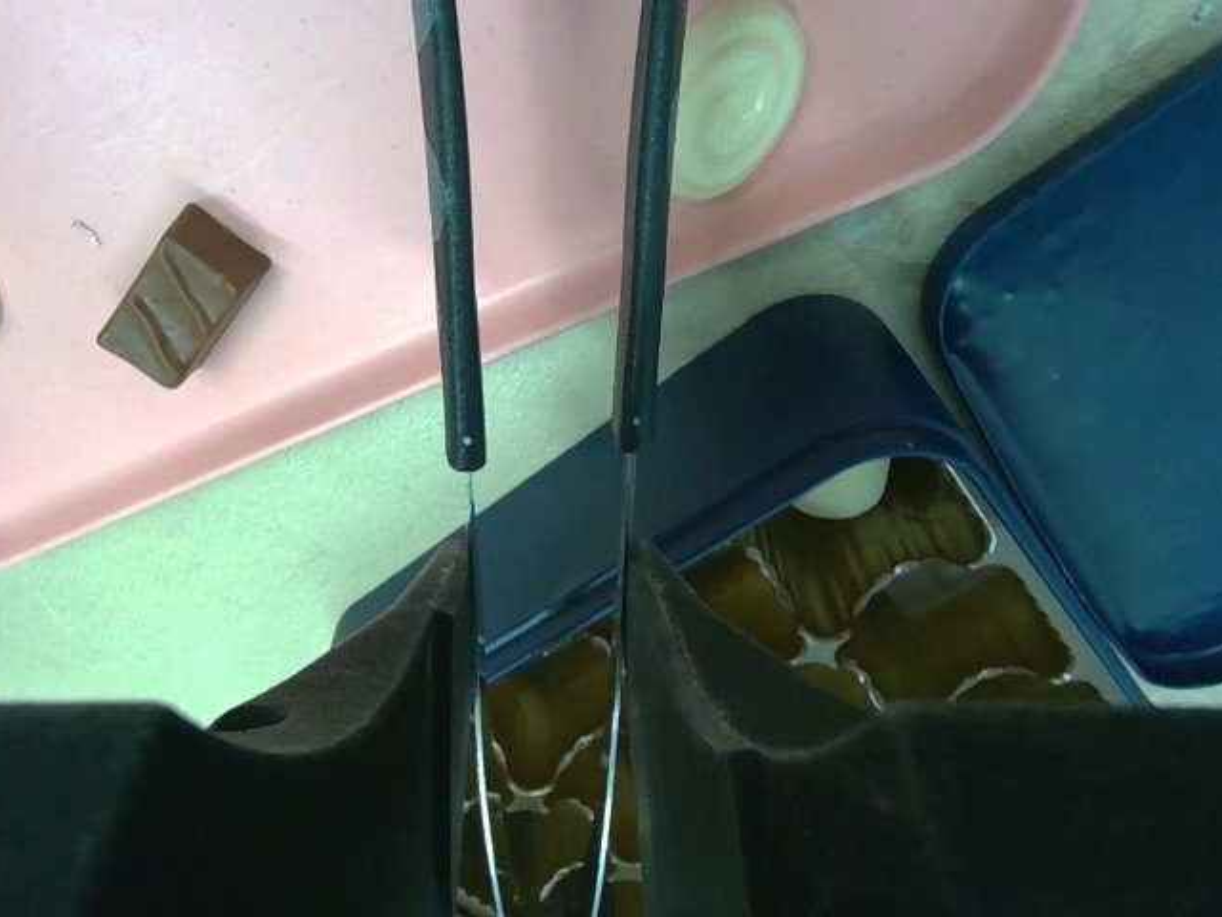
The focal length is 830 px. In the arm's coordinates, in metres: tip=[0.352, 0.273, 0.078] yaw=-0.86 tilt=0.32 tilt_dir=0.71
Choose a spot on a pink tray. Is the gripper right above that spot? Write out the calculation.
Pink tray: at (46, 113)
Where the gripper would land: (553, 390)
Offset right in the image: about -0.100 m
Offset up in the image: about 0.065 m
Image right, in the arm's axes = (cos(yaw), sin(yaw)) = (cos(-0.86), sin(-0.86)) = (0.652, -0.758)
Image up, in the arm's axes = (-sin(yaw), cos(yaw)) = (0.758, 0.652)
Move = offset right * image right + offset up * image up = -0.100 * (0.652, -0.758) + 0.065 * (0.758, 0.652) = (-0.016, 0.118) m
Goal = tip + move = (0.352, 0.273) + (-0.016, 0.118) = (0.336, 0.391) m
Distance to move = sqrt((-0.016)^2 + 0.118^2) = 0.119 m
Lined up (within 0.02 m)? 0.119 >= 0.02, so no
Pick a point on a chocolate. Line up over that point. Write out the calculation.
Chocolate: at (197, 277)
Where the gripper would land: (553, 390)
Offset right in the image: about -0.072 m
Offset up in the image: about 0.036 m
Image right, in the arm's axes = (cos(yaw), sin(yaw)) = (cos(-0.86), sin(-0.86)) = (0.652, -0.758)
Image up, in the arm's axes = (-sin(yaw), cos(yaw)) = (0.758, 0.652)
Move = offset right * image right + offset up * image up = -0.072 * (0.652, -0.758) + 0.036 * (0.758, 0.652) = (-0.020, 0.078) m
Goal = tip + move = (0.352, 0.273) + (-0.020, 0.078) = (0.332, 0.351) m
Distance to move = sqrt((-0.020)^2 + 0.078^2) = 0.081 m
Lined up already (within 0.02 m)? 0.081 >= 0.02, so no
